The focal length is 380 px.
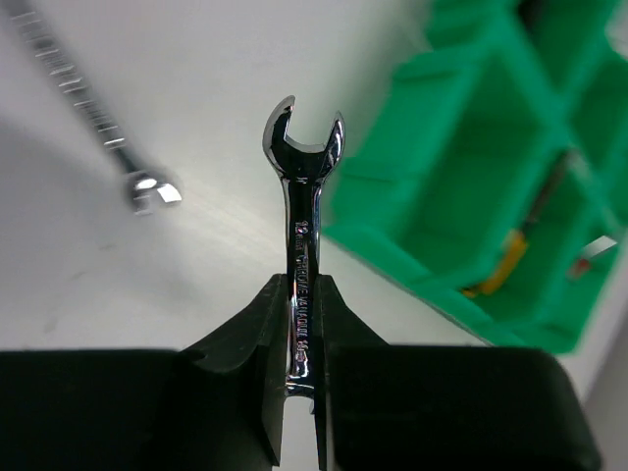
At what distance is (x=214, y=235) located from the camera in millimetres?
254

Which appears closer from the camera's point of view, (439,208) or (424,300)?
(439,208)

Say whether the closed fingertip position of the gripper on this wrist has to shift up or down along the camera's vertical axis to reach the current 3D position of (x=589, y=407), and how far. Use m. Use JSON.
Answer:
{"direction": "down", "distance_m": 0.311}

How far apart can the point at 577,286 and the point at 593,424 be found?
461 millimetres

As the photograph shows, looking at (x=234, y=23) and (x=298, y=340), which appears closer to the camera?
(x=298, y=340)

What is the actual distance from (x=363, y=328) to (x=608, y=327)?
765 millimetres

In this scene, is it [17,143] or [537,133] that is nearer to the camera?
[17,143]

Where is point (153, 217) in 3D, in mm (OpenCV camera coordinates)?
(-99, -14, 232)

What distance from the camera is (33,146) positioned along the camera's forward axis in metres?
0.19

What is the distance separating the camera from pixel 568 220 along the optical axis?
39.0cm

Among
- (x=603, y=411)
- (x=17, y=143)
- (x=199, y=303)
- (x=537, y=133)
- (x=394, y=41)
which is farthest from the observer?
(x=603, y=411)

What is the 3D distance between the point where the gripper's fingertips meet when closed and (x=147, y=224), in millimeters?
129

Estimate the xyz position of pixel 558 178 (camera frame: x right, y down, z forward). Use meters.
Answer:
(0.230, -0.060, 0.360)

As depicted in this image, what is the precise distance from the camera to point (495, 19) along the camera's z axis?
0.858ft

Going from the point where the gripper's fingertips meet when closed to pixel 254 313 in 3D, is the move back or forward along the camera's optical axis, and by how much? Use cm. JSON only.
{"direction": "back", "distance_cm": 4.8}

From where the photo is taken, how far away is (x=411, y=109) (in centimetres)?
27.9

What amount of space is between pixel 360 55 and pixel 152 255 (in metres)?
0.20

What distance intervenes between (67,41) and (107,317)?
0.15 m

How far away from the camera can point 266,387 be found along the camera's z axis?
0.247 feet

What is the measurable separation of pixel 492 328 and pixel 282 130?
0.34 metres

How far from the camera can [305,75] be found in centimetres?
26.4

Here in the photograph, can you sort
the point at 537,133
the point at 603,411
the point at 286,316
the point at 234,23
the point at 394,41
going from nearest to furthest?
1. the point at 286,316
2. the point at 234,23
3. the point at 394,41
4. the point at 537,133
5. the point at 603,411

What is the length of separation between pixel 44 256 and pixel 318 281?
16.7cm

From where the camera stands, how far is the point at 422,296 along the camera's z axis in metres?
0.34

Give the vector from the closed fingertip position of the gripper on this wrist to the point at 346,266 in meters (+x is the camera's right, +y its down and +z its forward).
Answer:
(0.031, 0.005, 0.170)

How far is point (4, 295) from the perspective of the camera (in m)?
0.20

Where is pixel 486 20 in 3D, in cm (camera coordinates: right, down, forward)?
(12.1, -15.7, 26.9)
